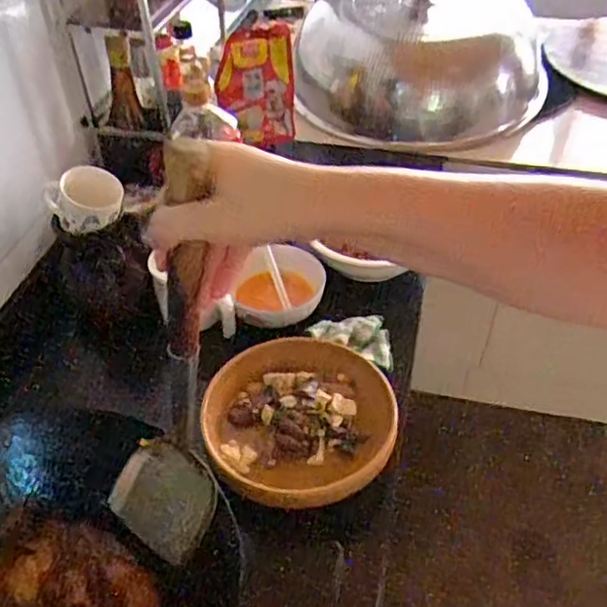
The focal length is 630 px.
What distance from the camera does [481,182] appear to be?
0.388 meters

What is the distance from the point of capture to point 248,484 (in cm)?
67.5

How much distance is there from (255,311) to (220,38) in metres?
0.621

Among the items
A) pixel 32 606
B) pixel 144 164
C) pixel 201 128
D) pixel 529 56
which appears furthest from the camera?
pixel 529 56

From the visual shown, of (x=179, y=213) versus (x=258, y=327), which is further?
(x=258, y=327)

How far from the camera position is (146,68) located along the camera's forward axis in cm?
100.2

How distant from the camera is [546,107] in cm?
144.7

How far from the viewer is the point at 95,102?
102.2 cm

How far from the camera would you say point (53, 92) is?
973 mm

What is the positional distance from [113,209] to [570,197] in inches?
25.25

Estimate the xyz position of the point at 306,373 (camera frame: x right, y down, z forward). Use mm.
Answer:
(4, 89, 800)

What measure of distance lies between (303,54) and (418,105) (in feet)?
0.922

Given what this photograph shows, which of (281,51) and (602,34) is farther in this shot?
(602,34)

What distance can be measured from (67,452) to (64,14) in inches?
25.12

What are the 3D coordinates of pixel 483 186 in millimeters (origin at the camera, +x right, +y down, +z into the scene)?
(109, -70, 386)

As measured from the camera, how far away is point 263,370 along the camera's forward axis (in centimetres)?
79.4

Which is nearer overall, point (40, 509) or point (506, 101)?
point (40, 509)

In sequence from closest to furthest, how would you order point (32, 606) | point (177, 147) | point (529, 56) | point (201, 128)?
1. point (177, 147)
2. point (32, 606)
3. point (201, 128)
4. point (529, 56)

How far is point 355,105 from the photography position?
1314mm

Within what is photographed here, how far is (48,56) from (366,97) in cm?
61.1

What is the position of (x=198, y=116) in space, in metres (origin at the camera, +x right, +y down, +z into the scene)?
(-0.144, -0.256, 0.883)

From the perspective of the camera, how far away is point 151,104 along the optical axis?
3.424 ft

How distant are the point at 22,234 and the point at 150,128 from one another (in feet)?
0.891
